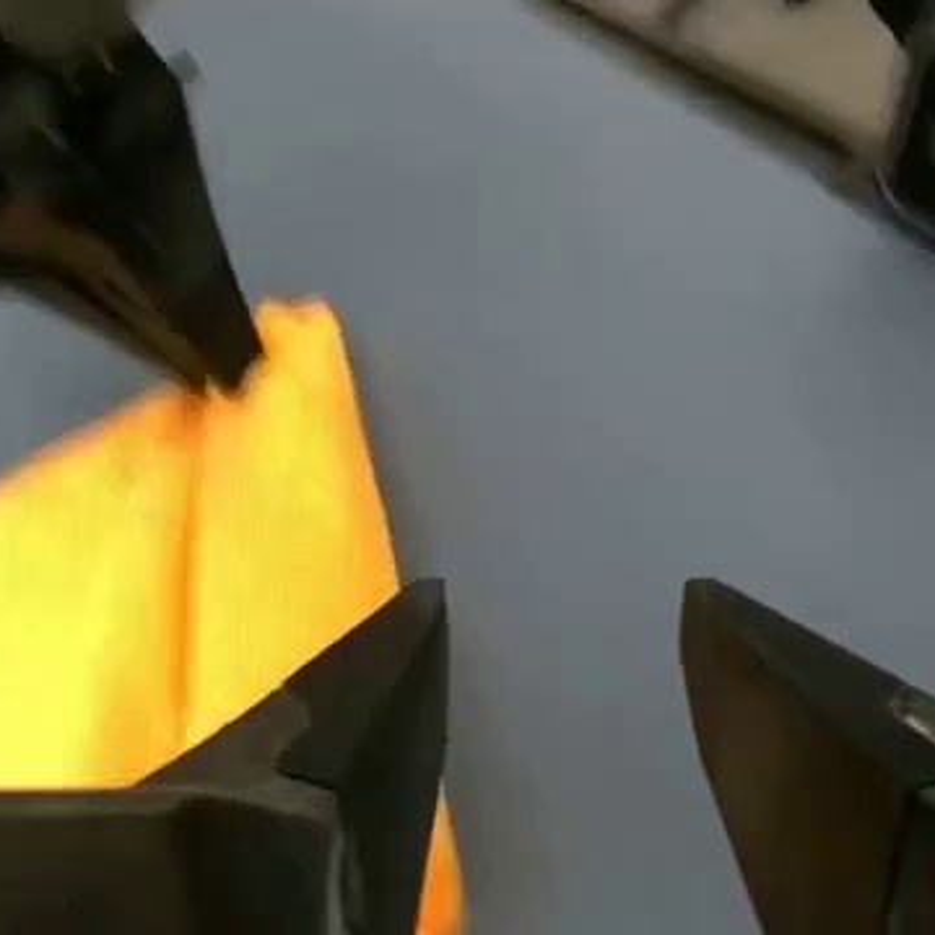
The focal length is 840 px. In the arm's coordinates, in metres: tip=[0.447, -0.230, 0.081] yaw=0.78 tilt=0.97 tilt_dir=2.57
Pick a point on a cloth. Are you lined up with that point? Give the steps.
Cloth: pixel (42, 640)
Going straight down, the gripper lands at: (648, 759)
Gap right in the picture ≈ -0.151 m
Gap up in the picture ≈ 0.041 m
Picture right, in the arm's axes = (cos(yaw), sin(yaw)) = (cos(0.78), sin(0.78)) = (0.711, 0.703)
Picture up, in the arm's axes = (-sin(yaw), cos(yaw)) = (-0.703, 0.711)
Move = gap right × picture right + gap up × picture up = -0.151 × (0.711, 0.703) + 0.041 × (-0.703, 0.711) = (-0.136, -0.077) m
Target = tip + move = (0.447, -0.230) + (-0.136, -0.077) = (0.311, -0.307) m
Length of the move = √((-0.136)² + (-0.077)²) = 0.156 m
Lined up (within 0.02 m)? 0.156 ≥ 0.02, so no
